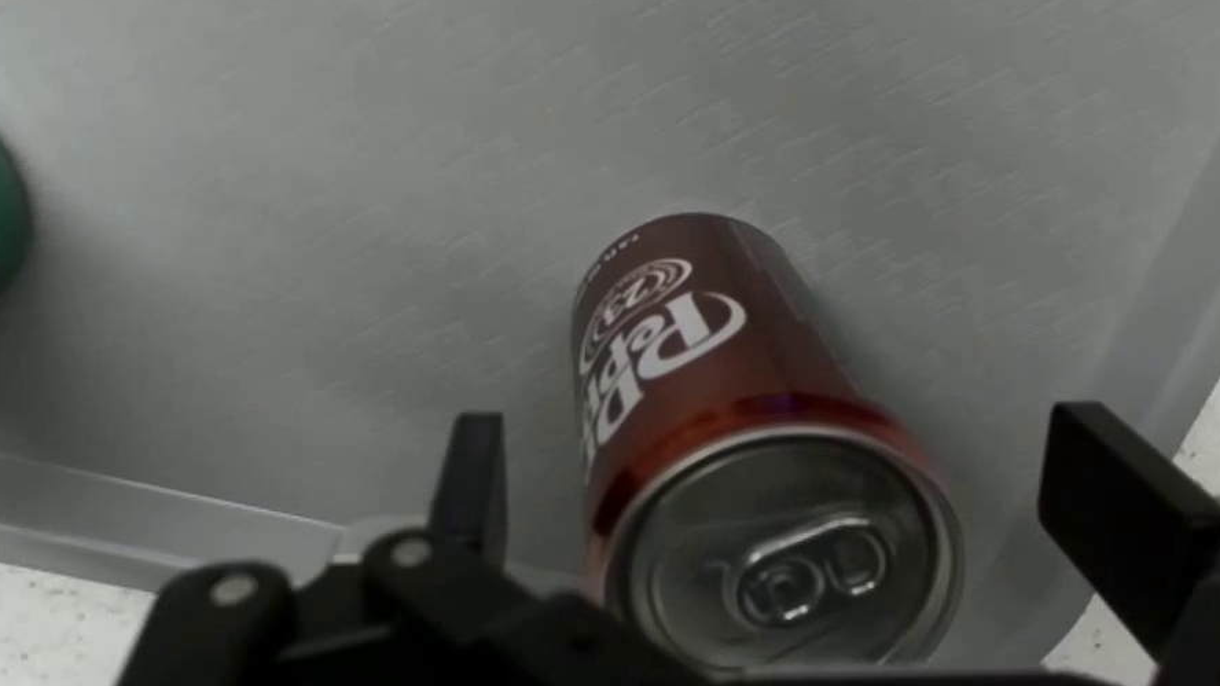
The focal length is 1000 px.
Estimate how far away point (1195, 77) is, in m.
0.227
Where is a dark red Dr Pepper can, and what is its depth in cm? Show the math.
Location: (775, 540)
Opposite edges: (582, 452), (903, 429)
Apparent size = sqrt((903 - 582)^2 + (452 - 429)^2) = 322 px
Physical size ≈ 5.2 cm
Distance from the camera = focal length * physical size / apparent size = 1000 * 5.2 / 322 = 16.1 cm
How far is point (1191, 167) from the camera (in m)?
0.235
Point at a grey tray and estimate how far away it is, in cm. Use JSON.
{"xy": [353, 73], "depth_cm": 21.9}
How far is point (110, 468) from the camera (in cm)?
25.3
